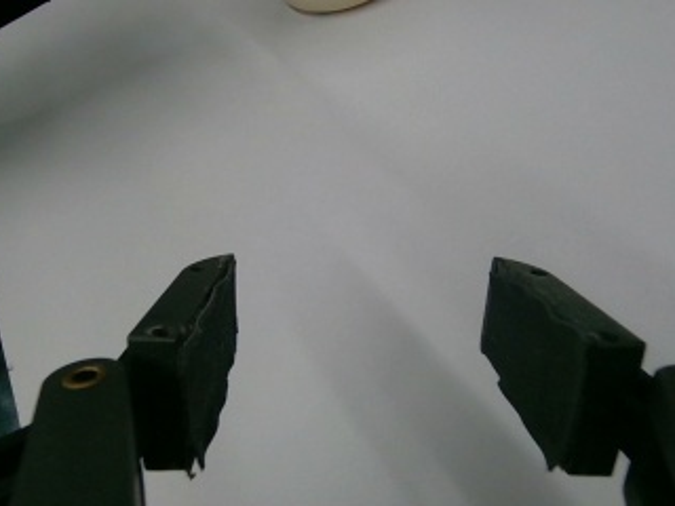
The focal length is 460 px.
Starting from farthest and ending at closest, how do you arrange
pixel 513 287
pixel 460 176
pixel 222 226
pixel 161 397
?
pixel 222 226
pixel 460 176
pixel 513 287
pixel 161 397

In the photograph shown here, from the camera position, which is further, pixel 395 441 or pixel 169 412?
pixel 395 441

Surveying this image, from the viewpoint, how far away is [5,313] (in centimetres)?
24.6

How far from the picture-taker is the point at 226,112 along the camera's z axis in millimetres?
291

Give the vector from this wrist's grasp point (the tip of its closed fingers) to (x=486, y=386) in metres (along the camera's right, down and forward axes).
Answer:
(0.050, 0.042, 0.054)

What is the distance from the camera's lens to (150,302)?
0.225m

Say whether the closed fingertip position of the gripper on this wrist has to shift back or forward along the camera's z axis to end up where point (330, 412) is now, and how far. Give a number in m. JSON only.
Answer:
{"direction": "forward", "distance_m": 0.063}

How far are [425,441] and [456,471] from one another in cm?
1.4

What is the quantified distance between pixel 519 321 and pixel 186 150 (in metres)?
0.243

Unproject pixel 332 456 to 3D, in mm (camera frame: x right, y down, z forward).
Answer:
(-2, 74, 167)

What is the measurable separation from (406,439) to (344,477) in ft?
0.084

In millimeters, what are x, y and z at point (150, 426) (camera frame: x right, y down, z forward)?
(-29, 27, 70)

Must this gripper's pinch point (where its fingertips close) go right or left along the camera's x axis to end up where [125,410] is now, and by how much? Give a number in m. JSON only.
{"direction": "left", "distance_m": 0.032}

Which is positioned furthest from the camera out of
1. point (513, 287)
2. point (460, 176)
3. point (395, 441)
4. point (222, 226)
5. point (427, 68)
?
point (427, 68)

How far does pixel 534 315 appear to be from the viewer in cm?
8.4

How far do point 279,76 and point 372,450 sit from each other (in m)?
0.232

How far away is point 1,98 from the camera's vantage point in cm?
38.3

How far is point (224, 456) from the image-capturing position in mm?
177

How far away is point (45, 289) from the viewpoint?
248mm

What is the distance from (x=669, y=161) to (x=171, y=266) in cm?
23.2

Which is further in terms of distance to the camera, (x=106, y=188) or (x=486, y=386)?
(x=106, y=188)

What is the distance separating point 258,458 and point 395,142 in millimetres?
163

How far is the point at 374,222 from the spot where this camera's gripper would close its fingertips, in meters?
0.107

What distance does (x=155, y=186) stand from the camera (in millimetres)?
271

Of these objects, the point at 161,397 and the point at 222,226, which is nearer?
the point at 161,397

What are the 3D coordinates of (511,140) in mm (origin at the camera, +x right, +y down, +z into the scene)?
(83, -54, 222)

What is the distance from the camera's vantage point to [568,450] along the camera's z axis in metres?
0.075
